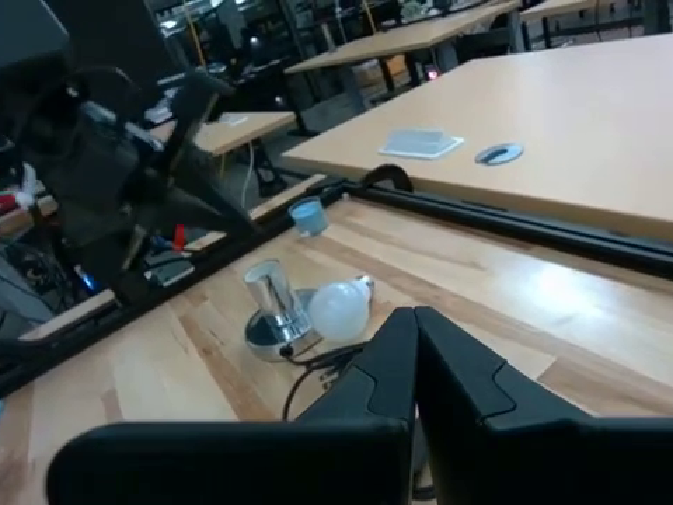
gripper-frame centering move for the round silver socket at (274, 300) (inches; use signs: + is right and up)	(-4.7, -6.1)
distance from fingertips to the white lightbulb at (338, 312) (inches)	12.9
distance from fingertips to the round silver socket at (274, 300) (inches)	14.6
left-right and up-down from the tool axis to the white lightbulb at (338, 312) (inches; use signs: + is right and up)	(-2.1, -5.9)
